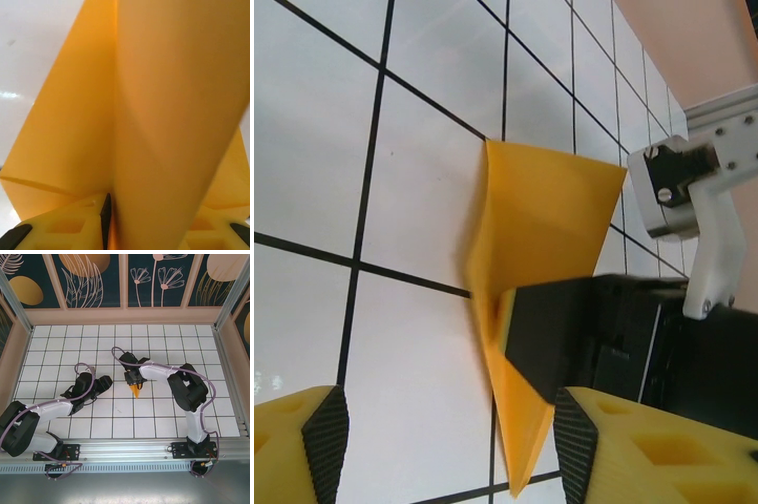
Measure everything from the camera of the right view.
> Is the paper plane at x=542, y=211 further left than the gripper is?
No.
> Tell me the along-axis distance from the gripper's tips to the paper plane at x=542, y=211.
Approx. 14.7 cm.
